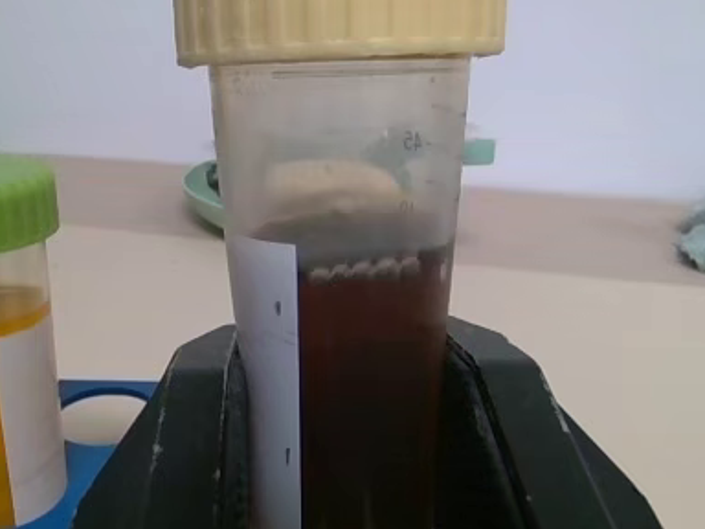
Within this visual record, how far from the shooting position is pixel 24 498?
0.14 meters

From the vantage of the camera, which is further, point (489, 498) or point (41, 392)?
point (41, 392)

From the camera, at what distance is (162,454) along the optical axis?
0.210 feet

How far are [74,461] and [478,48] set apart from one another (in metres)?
0.13

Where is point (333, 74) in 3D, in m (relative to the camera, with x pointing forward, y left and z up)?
(0.069, 0.002, 0.018)

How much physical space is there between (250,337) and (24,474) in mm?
91

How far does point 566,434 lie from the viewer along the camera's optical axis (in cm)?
6.9

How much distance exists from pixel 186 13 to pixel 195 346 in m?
0.04

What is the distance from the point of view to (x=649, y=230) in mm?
526

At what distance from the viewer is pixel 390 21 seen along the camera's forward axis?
6.7cm

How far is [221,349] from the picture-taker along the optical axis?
82mm

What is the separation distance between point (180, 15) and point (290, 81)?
1.5 cm

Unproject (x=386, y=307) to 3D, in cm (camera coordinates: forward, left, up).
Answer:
(7.3, -0.3, -0.4)

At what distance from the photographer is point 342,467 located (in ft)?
0.25

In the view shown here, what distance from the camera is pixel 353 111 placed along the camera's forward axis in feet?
0.23

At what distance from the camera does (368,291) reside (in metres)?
0.07

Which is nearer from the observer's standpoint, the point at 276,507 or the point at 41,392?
the point at 276,507

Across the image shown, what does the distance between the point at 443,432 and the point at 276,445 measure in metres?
0.02

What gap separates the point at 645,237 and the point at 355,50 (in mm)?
485

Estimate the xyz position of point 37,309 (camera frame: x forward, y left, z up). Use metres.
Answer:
(0.136, 0.062, -0.009)
